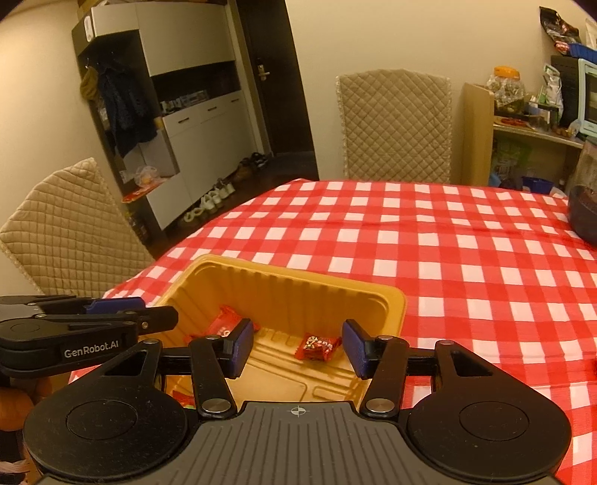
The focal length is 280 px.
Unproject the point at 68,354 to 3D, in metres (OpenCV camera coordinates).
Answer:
(-0.108, 0.046, 0.090)

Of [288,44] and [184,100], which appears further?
[288,44]

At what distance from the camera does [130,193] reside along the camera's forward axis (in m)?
1.90

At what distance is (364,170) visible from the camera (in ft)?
3.42

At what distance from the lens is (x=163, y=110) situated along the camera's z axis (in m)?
1.87

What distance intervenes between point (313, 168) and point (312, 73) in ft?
5.08

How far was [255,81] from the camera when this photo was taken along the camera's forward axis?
102.66 inches

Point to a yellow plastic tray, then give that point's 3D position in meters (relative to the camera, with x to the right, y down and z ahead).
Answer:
(287, 272), at (-0.010, 0.013, 0.243)

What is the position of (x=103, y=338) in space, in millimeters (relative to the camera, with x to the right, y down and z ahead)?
(-102, 43, 116)

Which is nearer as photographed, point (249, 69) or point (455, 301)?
point (455, 301)

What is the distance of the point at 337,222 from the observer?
1.339ft

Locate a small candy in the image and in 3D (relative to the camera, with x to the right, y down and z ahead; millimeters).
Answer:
[317, 347], at (16, 77, 230)

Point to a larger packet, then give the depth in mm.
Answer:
(221, 322), 258 mm

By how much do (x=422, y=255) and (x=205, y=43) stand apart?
2.78 meters

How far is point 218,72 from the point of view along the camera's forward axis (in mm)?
2313

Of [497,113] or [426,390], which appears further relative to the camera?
[497,113]

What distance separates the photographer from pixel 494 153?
0.92m

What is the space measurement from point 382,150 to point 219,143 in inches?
75.83

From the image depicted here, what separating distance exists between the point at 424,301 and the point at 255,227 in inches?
10.98

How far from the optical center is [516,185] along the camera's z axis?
0.89 m
